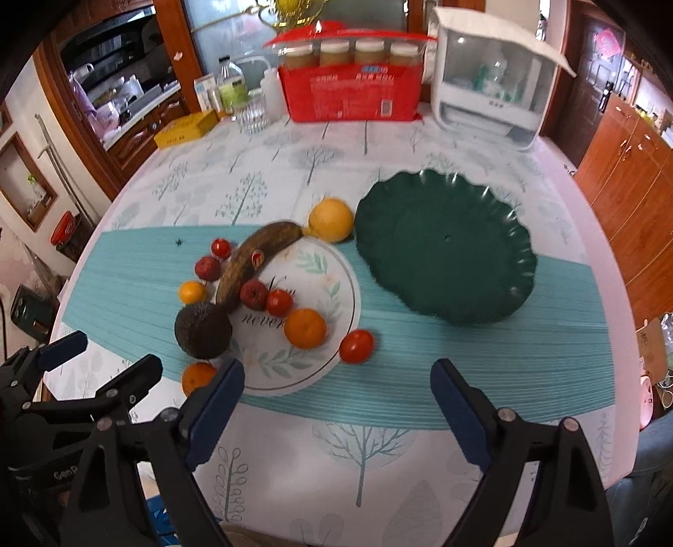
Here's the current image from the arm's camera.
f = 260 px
> Is the red tomato located at [356, 346]'s center x pixel coordinate greater than the brown banana's?
yes
> Splitting the image down the middle and listing items per half, on which half's list, left or right, does the empty dark green scalloped plate located at [446, 248] appear?
right
> From which side of the photo should a sideways-moving cover start so that the dark avocado stays visible longer than the yellow fruit located at [331, 220], right or left?
right
> To tow the dark avocado closer to the centre of the photo, which side of it should the rope be tied to, right or left?
right
> Which direction, right or left as seen by the camera, moves the brown banana horizontally farther from the red tomato located at [356, 346]?
left
